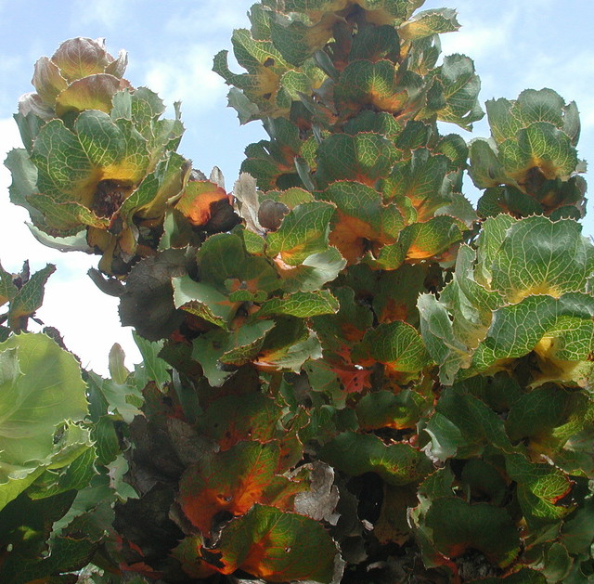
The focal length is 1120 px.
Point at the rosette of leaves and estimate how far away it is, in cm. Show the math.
Position in the image: (96, 157)
Edge pixels: (70, 40), (120, 272)
Apparent span = sqrt((120 - 70)^2 + (272 - 40)^2) = 237 px
Actual span: about 24.2 cm
Depth = focal length * actual span / apparent span = 1120 * 24.2 / 237 = 114.4 cm
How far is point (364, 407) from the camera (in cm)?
130.6
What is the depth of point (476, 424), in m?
1.176
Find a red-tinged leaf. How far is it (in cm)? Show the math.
Position in the image: (277, 547)
Edge pixels: (220, 540), (335, 553)
Apparent span = sqrt((335 - 220)^2 + (553 - 540)^2) = 116 px
Actual span: about 10.9 cm
Depth = focal length * actual span / apparent span = 1120 * 10.9 / 116 = 105.2 cm
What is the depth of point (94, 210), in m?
1.148
